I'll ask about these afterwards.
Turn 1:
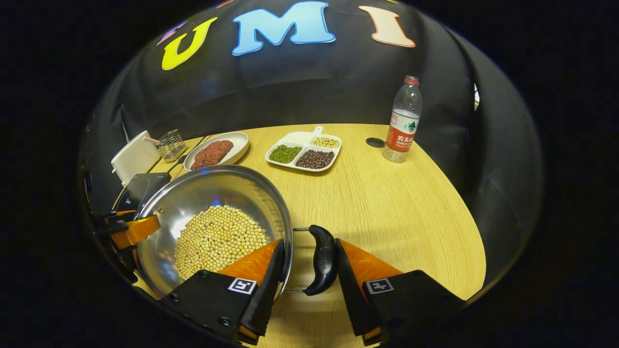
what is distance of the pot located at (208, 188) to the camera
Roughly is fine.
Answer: ~22 centimetres.
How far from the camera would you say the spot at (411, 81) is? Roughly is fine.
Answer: ~21 centimetres.
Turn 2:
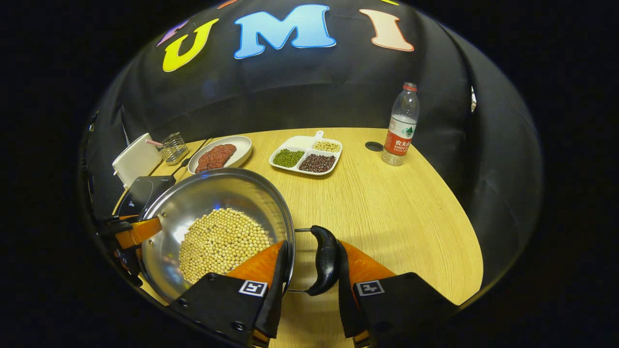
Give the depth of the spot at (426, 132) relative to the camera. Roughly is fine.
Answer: ~53 centimetres.
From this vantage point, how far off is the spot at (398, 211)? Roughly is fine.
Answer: ~25 centimetres.
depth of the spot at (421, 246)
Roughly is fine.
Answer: ~18 centimetres.
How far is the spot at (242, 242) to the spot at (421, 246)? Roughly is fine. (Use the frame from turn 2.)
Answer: ~28 centimetres.
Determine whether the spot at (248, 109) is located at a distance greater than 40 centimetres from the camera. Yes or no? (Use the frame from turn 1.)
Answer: Yes.
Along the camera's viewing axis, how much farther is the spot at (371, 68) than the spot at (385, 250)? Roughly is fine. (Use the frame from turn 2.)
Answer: ~20 centimetres.
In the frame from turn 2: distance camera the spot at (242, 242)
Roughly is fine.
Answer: ~19 centimetres.
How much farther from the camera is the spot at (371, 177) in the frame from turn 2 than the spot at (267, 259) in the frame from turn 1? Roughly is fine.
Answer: 23 centimetres.
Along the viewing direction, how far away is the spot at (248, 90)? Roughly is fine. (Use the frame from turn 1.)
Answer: ~46 centimetres.
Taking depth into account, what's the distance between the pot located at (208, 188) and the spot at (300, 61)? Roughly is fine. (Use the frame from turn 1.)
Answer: ~52 centimetres.
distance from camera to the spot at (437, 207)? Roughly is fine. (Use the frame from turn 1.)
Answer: ~22 centimetres.
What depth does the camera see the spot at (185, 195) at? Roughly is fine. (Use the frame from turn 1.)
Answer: ~21 centimetres.
